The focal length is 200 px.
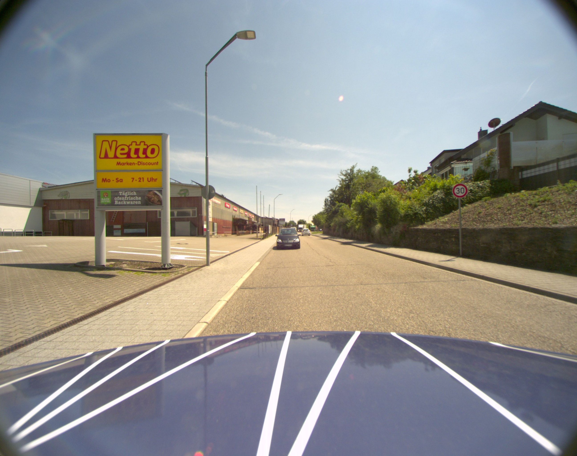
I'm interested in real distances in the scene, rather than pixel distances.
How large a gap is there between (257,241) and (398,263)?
17.0 meters

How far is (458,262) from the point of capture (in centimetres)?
800

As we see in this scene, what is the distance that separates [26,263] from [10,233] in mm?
27993

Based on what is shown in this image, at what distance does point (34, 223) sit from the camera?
25.3 m

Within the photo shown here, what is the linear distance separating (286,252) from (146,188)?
29.3 ft

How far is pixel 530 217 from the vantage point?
24.7 feet

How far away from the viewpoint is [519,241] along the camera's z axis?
20.9ft

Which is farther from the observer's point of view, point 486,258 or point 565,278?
point 486,258

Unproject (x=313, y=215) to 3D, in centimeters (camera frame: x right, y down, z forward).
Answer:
(817, -511, 7089)

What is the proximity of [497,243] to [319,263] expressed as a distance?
250 inches

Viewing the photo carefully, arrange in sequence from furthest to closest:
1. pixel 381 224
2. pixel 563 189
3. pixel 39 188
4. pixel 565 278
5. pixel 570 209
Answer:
pixel 39 188 → pixel 381 224 → pixel 563 189 → pixel 570 209 → pixel 565 278

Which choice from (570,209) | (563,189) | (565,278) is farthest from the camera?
(563,189)

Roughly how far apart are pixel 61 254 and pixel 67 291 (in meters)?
6.13

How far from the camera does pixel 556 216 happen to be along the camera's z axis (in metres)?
6.83

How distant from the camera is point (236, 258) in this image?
11.0m

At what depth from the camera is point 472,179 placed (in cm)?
1511

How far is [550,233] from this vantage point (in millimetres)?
5622

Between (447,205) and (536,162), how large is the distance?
19.5ft

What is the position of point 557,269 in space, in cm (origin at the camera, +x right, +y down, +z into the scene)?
(721, 105, 544)

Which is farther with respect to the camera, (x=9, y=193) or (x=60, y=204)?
(x=60, y=204)

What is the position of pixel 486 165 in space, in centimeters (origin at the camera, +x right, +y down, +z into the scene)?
(1351, -440, 1388)

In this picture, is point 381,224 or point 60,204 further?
point 60,204

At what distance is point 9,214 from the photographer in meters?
23.1
